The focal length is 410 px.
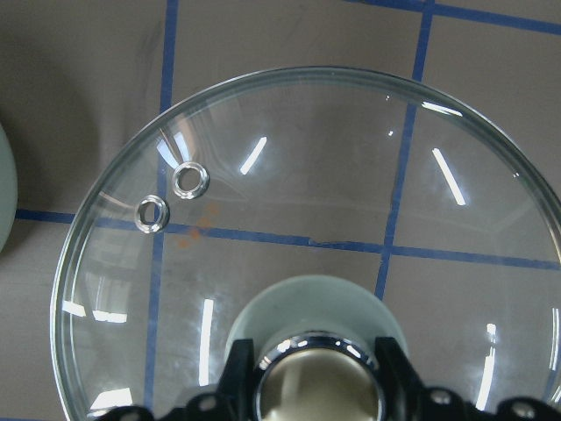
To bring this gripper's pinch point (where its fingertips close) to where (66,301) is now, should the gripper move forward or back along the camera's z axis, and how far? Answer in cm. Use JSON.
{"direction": "forward", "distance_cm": 3.1}

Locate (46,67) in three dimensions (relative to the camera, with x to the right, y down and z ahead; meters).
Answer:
(-0.216, -0.126, 0.364)

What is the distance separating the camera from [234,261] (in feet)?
1.292

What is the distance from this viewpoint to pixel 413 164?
1.253 feet

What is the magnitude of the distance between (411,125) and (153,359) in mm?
311

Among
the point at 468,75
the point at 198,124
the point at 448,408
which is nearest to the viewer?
the point at 448,408

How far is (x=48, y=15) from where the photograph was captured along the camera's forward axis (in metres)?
0.355

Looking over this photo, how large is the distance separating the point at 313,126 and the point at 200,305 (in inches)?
7.52

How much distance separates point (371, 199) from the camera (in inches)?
15.86

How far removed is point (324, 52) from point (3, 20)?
287 millimetres

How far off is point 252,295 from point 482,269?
0.785 feet

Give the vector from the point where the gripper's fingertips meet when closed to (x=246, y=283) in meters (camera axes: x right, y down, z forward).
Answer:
(-0.048, 0.013, 0.228)

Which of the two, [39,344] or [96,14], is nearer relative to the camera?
[96,14]

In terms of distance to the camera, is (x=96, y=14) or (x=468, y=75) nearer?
(x=96, y=14)

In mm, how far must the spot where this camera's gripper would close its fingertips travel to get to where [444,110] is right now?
123

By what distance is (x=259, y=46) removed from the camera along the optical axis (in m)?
0.372

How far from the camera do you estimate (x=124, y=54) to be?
1.200 feet

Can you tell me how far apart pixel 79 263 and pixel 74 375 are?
5.5 cm

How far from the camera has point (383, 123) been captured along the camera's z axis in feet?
1.135

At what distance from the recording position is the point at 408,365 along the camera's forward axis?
0.427 ft

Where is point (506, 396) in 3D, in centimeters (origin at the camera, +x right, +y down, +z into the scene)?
(19.4, 16.7, 35.5)

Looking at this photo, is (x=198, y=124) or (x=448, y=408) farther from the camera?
(x=198, y=124)

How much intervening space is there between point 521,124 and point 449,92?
0.084 meters

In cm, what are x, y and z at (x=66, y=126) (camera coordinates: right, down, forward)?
(-20.4, -7.5, 37.6)

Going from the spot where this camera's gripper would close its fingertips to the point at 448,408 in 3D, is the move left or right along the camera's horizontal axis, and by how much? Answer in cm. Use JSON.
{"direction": "right", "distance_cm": 3.1}

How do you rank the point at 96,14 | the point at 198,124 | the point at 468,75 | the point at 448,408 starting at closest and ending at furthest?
the point at 448,408 → the point at 198,124 → the point at 96,14 → the point at 468,75

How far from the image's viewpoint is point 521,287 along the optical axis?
1.305ft
